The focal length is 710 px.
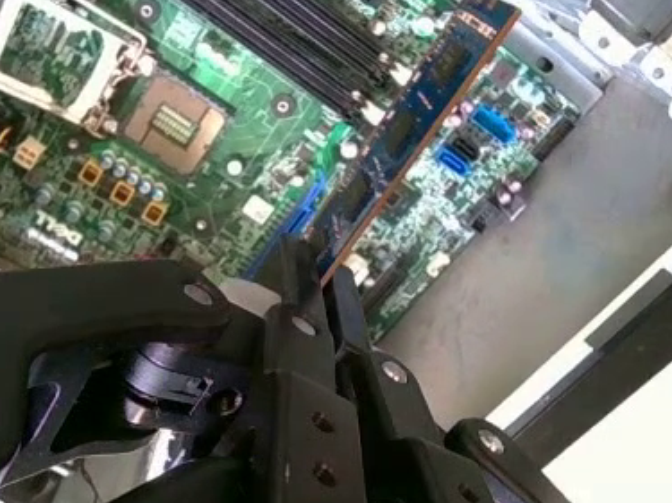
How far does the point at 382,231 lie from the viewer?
1.233ft

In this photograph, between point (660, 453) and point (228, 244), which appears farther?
point (660, 453)

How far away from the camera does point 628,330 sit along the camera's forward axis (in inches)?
8.93

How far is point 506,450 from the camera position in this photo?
0.115m

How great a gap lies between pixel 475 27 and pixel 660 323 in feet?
0.403

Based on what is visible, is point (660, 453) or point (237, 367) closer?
point (237, 367)

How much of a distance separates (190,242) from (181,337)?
0.279 meters

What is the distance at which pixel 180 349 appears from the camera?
101 millimetres

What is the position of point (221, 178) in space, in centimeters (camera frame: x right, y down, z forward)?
(-5.8, -3.7, 36.0)

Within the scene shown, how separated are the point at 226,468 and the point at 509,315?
24.9 centimetres

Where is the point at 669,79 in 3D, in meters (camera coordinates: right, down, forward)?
(0.090, -0.046, 0.203)

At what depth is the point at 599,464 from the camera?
0.483 metres

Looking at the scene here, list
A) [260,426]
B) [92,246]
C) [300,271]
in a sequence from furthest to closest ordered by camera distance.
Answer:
[92,246] > [300,271] > [260,426]

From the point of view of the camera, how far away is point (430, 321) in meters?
0.372

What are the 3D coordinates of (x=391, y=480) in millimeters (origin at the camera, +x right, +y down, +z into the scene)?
(8, 32, 97)

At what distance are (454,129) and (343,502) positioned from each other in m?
0.293

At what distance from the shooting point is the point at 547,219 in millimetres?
333

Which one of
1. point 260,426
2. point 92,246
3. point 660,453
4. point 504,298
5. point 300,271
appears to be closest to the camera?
point 260,426

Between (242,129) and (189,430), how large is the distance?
25.8 cm

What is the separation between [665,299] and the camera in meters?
0.221

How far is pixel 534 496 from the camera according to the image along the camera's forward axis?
0.343 feet

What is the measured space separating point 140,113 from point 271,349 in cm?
25.7

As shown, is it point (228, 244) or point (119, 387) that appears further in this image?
point (228, 244)
